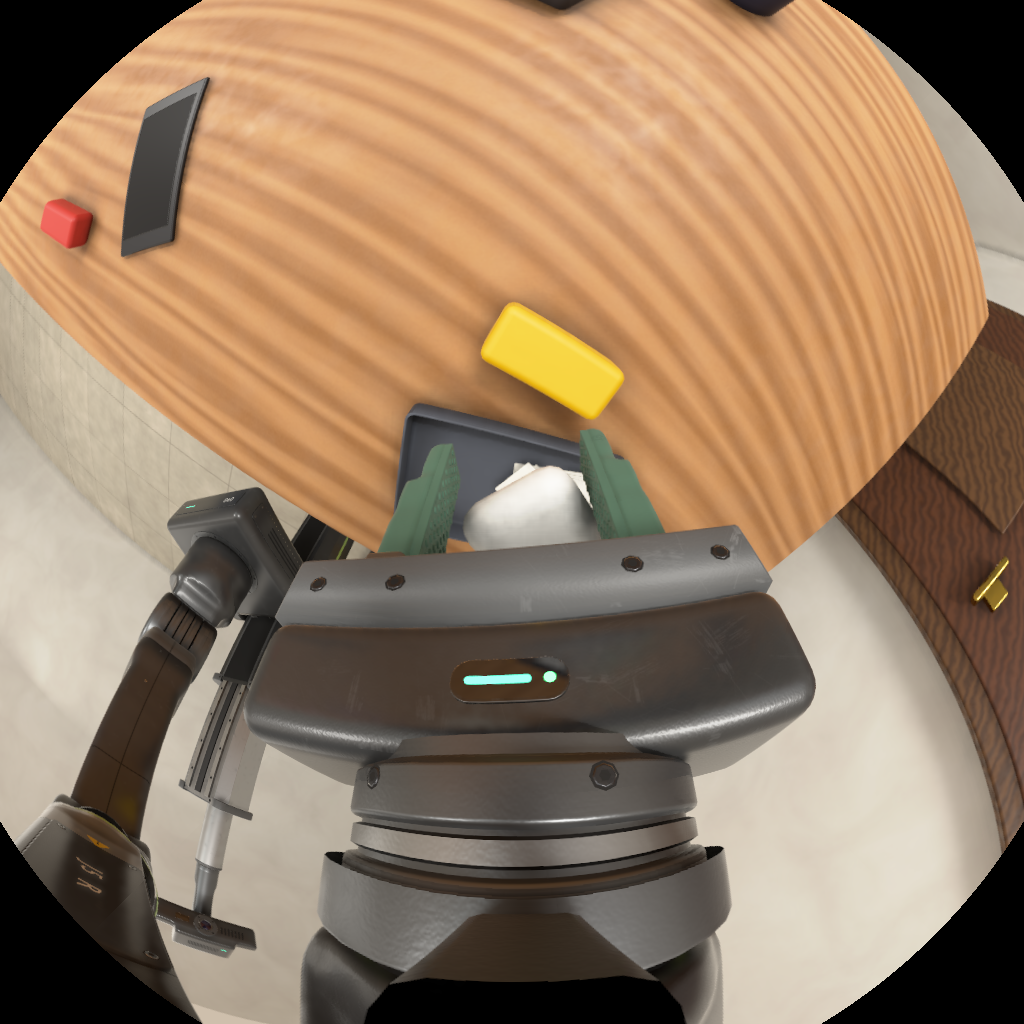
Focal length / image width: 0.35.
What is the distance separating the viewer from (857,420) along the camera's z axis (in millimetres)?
365

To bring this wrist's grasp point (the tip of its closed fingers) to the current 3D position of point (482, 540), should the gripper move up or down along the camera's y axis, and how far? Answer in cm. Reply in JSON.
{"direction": "down", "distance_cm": 3.7}

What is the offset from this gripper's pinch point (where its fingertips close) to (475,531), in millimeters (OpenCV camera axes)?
(-17, 33, -25)

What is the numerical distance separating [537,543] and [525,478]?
0.99 inches

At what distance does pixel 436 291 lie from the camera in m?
0.309

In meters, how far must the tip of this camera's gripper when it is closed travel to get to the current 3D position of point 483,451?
0.263

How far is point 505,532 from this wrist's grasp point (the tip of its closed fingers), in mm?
44

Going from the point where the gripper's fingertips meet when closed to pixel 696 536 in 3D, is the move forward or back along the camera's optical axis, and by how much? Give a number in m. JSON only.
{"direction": "back", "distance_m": 0.088}

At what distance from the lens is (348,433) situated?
40.4 centimetres

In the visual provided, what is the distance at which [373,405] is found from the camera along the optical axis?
383 millimetres

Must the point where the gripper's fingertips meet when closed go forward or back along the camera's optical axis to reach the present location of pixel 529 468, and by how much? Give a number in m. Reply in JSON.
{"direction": "forward", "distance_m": 0.258}

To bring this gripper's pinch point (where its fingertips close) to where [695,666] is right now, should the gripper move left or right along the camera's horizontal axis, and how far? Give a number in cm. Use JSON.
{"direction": "right", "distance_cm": 2.7}

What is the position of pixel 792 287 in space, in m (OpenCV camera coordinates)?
(0.331, -0.265, 0.274)

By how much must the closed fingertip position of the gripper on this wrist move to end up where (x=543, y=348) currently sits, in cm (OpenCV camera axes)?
(2.5, -11.7, 13.1)

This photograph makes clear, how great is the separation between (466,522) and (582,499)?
0.046 m

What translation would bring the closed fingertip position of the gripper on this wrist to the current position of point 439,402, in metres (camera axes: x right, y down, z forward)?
(-0.083, -0.096, 0.222)

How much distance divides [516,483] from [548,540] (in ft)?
0.081

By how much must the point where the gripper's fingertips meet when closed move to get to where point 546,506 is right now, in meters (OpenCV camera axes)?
(0.009, 0.024, -0.035)

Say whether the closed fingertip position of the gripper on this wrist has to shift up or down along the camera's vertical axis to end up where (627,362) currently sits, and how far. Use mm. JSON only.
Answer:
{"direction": "up", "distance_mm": 136}

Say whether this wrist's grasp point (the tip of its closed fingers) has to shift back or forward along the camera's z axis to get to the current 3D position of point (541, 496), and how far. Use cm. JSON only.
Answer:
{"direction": "back", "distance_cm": 3.5}
